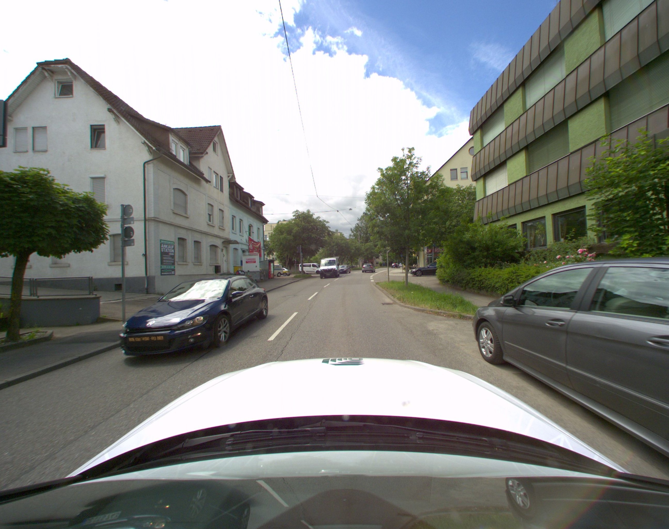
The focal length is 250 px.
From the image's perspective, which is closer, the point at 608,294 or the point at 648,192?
the point at 608,294

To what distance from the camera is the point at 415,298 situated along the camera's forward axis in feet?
29.7

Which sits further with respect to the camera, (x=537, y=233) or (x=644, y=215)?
(x=537, y=233)

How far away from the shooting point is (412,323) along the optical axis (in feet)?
20.5

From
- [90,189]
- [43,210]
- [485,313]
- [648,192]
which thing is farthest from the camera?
[90,189]

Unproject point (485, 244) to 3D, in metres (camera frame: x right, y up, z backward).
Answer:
(6.37, 0.78, -10.90)

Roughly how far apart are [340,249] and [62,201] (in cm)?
4854

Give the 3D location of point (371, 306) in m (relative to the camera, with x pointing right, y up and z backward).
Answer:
(1.12, -1.51, -8.77)

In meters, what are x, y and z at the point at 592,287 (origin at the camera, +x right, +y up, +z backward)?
(2.47, -0.23, -2.44)

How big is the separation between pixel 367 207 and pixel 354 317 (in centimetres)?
819

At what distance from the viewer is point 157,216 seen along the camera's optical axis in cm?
1369

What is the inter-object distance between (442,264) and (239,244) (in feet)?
61.2

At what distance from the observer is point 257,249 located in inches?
1159

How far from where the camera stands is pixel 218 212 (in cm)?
2073

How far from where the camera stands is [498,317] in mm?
3608

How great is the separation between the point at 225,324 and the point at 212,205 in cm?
1713

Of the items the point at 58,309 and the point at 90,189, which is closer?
the point at 90,189

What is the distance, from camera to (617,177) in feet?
16.0

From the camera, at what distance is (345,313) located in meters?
7.63

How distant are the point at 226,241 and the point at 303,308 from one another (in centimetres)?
1525

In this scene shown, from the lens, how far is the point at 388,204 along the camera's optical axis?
11.7 meters

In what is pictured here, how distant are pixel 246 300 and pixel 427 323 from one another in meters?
4.62

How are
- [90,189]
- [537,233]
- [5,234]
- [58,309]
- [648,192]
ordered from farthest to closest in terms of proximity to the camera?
[537,233]
[58,309]
[90,189]
[5,234]
[648,192]
